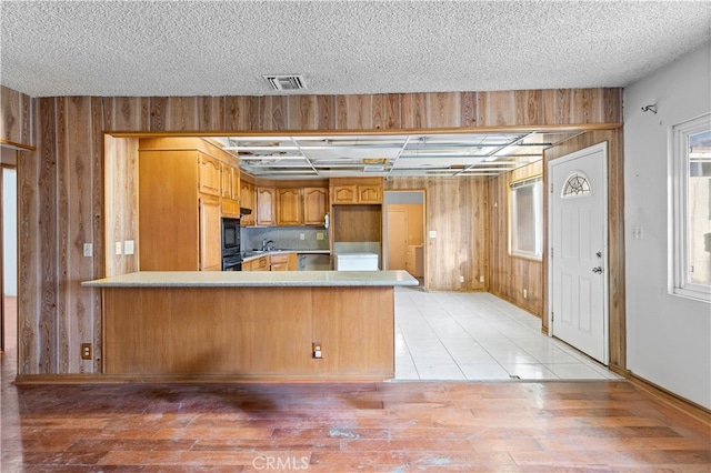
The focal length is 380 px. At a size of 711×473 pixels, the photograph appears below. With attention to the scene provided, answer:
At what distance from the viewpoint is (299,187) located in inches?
290

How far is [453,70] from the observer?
268 centimetres

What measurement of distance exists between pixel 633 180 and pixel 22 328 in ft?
17.1

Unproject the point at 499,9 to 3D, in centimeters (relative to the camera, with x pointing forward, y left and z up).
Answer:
(194, -74, 117)

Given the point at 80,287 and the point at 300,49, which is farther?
the point at 80,287

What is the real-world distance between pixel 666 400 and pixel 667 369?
22 cm

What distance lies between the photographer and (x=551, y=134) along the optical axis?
13.6 feet

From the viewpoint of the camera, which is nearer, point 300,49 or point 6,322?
point 300,49

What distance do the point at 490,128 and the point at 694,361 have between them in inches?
84.9

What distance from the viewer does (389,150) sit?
194 inches

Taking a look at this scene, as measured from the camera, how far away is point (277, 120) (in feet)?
10.3

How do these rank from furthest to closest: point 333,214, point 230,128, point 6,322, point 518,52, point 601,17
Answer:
point 333,214 > point 6,322 > point 230,128 > point 518,52 > point 601,17

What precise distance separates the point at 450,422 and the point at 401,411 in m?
0.34

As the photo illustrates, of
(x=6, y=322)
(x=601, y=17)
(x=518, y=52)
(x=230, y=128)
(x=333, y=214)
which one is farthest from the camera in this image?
(x=333, y=214)

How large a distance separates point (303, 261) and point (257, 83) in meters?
5.02

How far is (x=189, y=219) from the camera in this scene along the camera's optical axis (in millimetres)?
3969

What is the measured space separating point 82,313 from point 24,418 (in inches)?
33.6

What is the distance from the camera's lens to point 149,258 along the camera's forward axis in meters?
3.99

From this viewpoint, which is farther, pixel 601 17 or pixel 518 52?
pixel 518 52

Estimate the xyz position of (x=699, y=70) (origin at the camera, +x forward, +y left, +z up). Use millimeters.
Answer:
(2432, -2225, 1075)

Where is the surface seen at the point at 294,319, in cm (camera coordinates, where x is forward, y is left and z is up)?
(317, 51, -70)

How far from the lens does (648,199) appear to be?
9.46 feet

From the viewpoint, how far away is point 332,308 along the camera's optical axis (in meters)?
3.17
